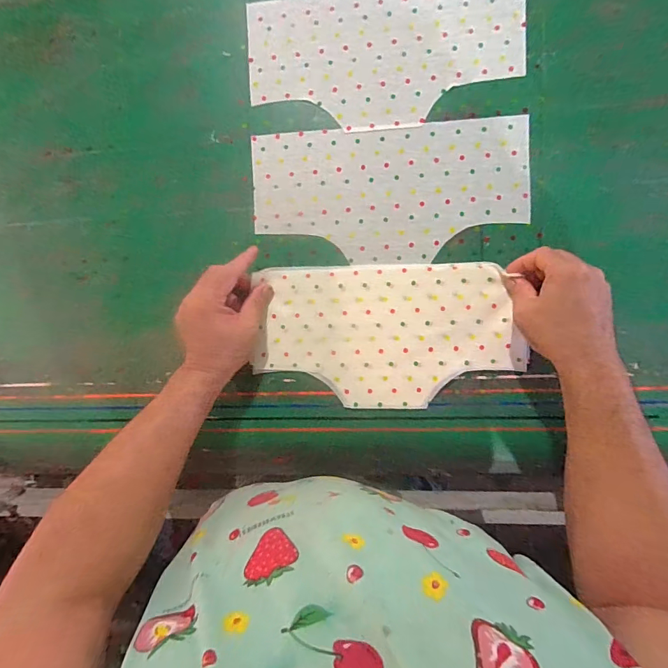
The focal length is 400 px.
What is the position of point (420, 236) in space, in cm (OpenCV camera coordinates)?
(10.3, -11.6, 48.0)

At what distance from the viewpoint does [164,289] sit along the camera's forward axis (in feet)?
1.72

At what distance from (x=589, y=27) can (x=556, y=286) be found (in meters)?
0.32

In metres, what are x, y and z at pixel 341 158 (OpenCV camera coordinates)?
(0.010, -0.212, 0.487)

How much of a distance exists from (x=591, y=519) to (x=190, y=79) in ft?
2.16

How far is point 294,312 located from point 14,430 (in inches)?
17.22

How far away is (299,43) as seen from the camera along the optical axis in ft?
1.61

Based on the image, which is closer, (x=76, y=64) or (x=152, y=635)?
(x=152, y=635)

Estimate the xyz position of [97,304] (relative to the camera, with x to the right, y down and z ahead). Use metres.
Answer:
(-0.314, -0.039, 0.537)

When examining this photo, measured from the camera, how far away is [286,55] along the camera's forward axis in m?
0.49

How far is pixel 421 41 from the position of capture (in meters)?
0.48

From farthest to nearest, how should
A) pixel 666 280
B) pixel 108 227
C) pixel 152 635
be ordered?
pixel 108 227 → pixel 666 280 → pixel 152 635

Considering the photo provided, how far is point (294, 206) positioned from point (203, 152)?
13.6cm

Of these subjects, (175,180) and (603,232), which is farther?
(175,180)

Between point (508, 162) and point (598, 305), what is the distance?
19.7 centimetres

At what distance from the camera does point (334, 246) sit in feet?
1.62

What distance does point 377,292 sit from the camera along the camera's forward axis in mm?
484

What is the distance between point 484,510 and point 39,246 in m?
0.67

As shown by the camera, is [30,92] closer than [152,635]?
No

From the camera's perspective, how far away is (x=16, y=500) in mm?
547

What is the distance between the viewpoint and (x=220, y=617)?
0.27 meters

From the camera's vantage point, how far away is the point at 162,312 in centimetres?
52.7

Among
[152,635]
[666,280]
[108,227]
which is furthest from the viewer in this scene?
[108,227]
